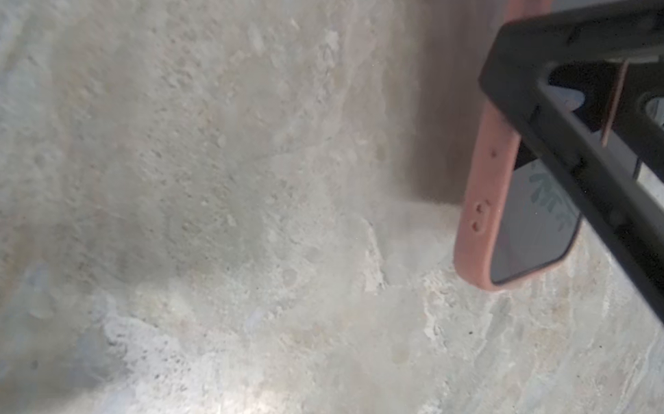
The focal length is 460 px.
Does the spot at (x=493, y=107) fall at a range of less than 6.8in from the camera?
Yes
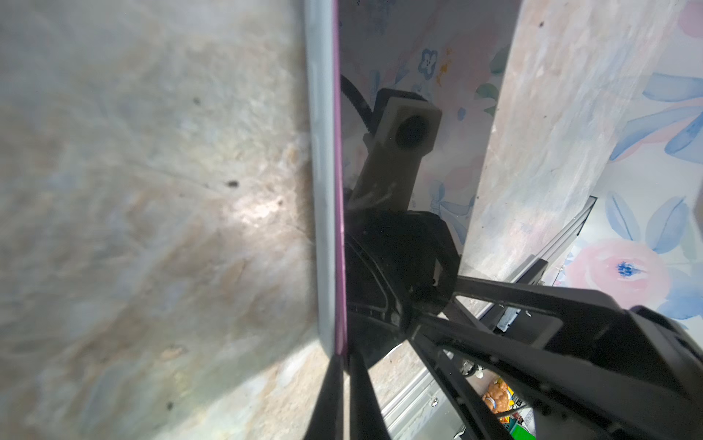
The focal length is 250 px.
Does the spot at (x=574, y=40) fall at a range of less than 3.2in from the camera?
No
